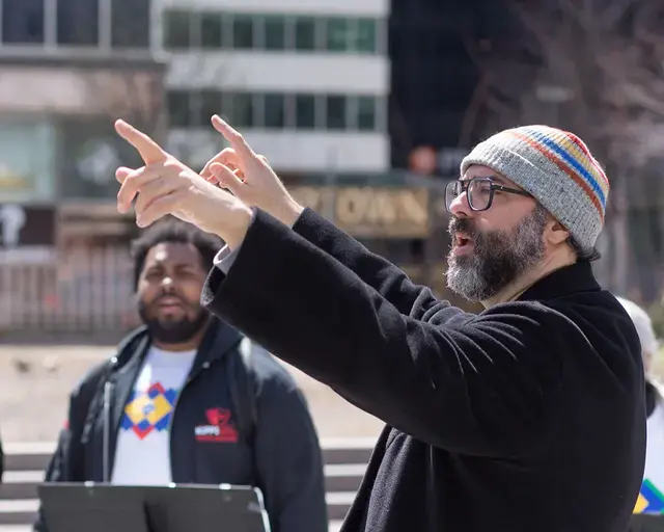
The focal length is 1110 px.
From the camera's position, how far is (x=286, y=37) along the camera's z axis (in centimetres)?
3631

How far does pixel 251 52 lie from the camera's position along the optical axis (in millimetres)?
35750

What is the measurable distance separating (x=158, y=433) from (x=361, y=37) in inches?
1351

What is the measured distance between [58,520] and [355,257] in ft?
4.02

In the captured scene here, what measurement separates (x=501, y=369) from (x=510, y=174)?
16.6 inches

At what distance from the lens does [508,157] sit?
7.02ft

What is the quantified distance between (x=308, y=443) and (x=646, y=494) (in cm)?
113

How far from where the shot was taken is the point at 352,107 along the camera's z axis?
37438 mm

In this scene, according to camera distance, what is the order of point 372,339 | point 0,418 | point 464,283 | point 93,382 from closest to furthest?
point 372,339 → point 464,283 → point 93,382 → point 0,418

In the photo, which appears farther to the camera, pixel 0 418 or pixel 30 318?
pixel 30 318

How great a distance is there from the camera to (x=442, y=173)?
4272cm

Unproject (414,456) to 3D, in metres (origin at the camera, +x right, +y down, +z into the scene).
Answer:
(0.15, 0.35, 2.05)

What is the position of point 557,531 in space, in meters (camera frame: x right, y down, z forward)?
(0.39, 0.46, 1.93)

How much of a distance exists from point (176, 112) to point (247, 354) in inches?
1120

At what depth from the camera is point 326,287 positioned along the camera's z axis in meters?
1.76

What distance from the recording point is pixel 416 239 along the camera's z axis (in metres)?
31.1

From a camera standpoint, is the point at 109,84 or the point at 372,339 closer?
the point at 372,339

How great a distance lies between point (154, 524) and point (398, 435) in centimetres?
100

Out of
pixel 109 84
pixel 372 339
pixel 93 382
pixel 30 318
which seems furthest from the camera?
pixel 109 84

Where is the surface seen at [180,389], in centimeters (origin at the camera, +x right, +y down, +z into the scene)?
(-54, 44, 396)

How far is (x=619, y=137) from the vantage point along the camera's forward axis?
62.3 ft

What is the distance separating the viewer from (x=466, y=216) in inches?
85.5

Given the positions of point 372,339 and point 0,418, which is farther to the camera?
point 0,418
